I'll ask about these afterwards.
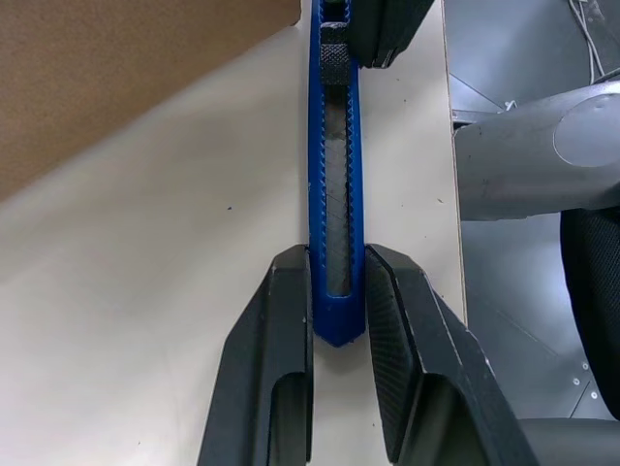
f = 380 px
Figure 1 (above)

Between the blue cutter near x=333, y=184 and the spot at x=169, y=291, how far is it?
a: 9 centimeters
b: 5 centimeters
b

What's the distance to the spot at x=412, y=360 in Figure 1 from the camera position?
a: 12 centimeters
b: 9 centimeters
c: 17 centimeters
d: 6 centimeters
d

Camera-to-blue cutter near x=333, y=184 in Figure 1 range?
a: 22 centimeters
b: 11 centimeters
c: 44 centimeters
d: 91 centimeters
b

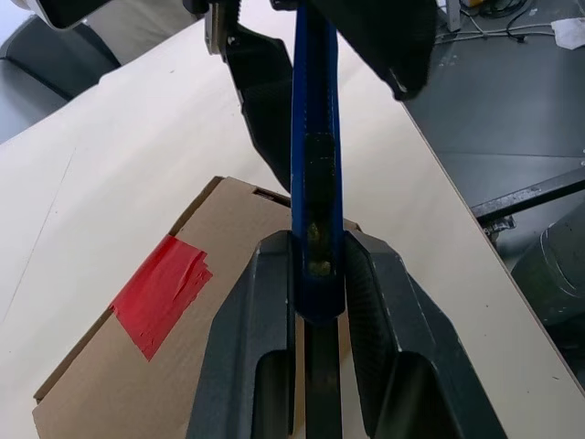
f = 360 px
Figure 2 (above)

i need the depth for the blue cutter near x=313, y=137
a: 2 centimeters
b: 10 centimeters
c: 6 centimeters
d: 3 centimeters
b

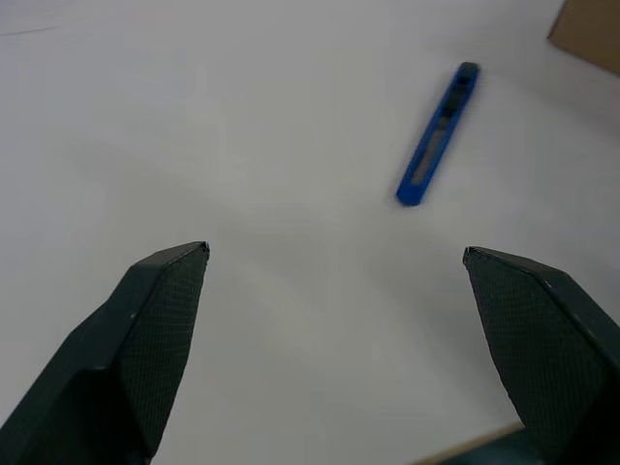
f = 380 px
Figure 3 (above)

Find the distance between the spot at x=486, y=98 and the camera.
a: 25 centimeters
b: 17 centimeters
a

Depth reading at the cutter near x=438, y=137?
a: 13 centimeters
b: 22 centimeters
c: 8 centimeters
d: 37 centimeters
b

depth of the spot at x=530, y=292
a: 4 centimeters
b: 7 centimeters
b

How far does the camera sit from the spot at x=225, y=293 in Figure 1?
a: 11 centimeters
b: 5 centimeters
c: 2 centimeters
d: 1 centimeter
a

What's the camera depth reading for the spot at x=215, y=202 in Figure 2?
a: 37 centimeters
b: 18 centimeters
b

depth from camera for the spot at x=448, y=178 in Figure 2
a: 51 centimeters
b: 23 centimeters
b

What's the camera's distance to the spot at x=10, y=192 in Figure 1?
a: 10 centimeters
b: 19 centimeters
a

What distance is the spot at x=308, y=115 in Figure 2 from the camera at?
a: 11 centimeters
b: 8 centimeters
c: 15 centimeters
a

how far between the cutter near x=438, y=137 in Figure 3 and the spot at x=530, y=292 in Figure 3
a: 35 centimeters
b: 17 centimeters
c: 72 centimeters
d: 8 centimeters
b

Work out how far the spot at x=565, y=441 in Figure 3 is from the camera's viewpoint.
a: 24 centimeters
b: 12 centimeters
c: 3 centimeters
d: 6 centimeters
d

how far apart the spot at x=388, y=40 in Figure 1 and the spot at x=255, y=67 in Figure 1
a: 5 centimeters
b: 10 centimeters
a

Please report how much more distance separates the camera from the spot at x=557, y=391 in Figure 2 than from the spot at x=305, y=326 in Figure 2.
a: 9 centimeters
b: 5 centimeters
b

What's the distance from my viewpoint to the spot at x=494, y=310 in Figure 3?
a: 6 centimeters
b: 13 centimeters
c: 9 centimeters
c

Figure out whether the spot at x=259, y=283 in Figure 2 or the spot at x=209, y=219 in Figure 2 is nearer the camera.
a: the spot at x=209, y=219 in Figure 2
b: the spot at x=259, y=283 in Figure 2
b

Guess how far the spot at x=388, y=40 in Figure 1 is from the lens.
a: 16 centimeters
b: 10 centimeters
b

